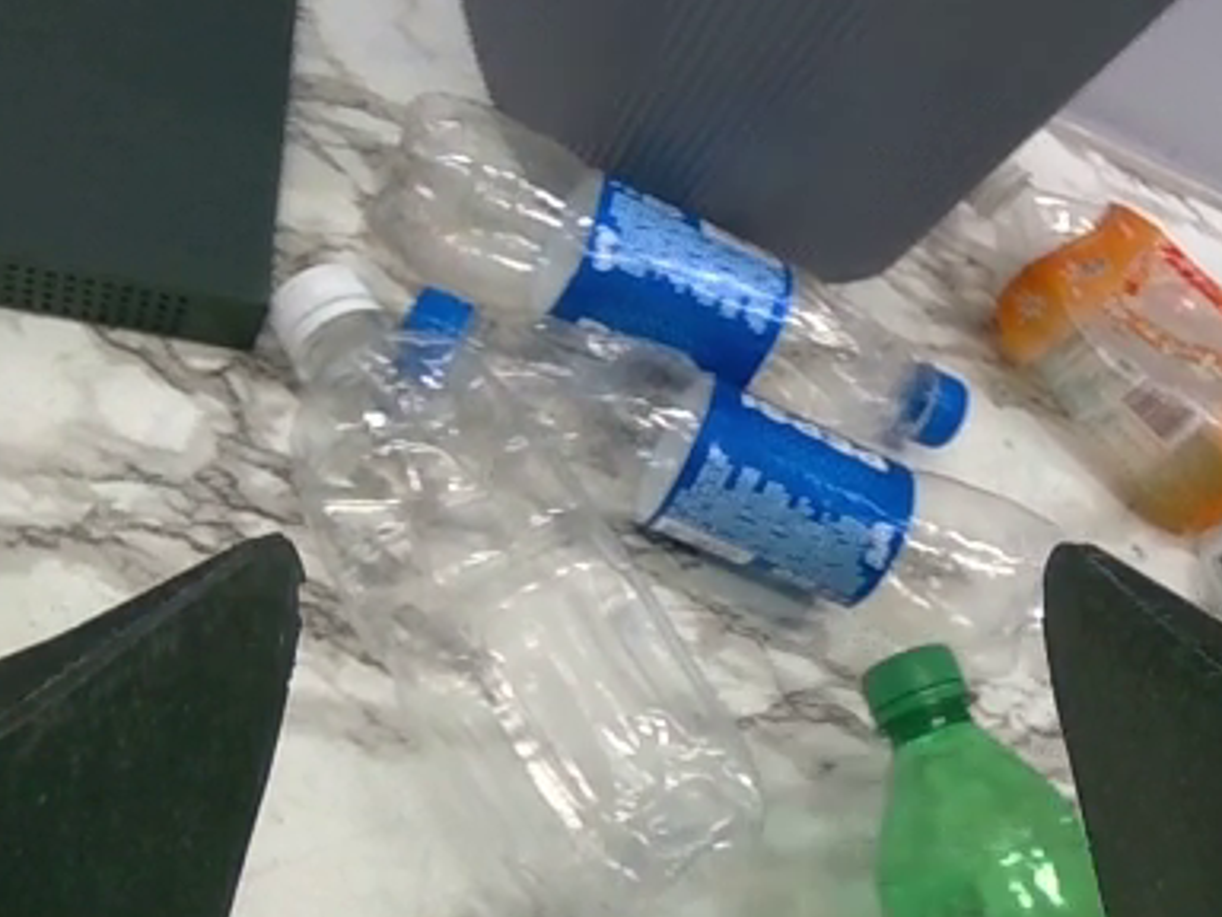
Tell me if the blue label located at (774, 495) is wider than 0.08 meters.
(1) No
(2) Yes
(1) No
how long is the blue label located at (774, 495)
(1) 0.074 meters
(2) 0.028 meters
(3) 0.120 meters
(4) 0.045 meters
(1) 0.074 meters
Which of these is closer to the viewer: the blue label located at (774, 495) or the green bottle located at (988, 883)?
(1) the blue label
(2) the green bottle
(2) the green bottle
